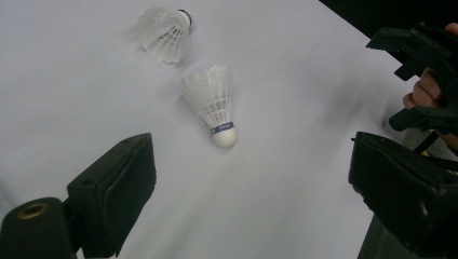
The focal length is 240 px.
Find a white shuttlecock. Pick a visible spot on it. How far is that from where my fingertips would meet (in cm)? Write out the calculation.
Where the fingertips would meet: at (249, 145), depth: about 11.4 cm
White shuttlecock: at (164, 24), depth: about 29.0 cm
Forward = object depth - fingertip depth = 29.0 - 11.4 = 17.6 cm
Right of the fingertips: about -9.0 cm
Down from the fingertips: about -13.8 cm
Total distance = sqrt(forward^2 + right^2 + down^2) = sqrt(17.6^2 + (-9.0)^2 + (-13.8)^2) = 24.1 cm
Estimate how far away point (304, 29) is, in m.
0.391
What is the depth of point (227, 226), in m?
0.227
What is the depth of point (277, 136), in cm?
28.6
